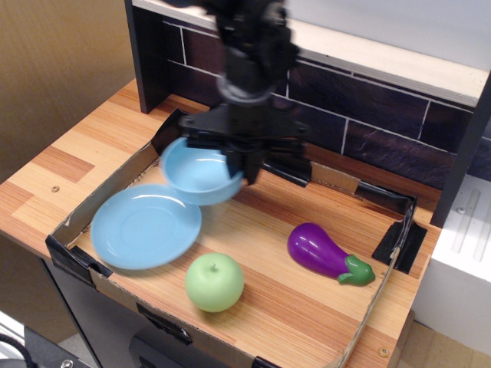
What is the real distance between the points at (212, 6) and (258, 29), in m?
0.04
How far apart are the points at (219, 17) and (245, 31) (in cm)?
2.3
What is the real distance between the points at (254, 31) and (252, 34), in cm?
0.3
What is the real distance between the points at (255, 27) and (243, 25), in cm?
1.2
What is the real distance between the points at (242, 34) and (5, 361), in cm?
22.0
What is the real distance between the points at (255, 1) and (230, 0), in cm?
1.5
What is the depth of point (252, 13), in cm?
25.4
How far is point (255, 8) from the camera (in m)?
0.25
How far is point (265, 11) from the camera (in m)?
0.26
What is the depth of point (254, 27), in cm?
26.3
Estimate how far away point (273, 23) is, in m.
0.27
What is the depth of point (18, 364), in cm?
25.0
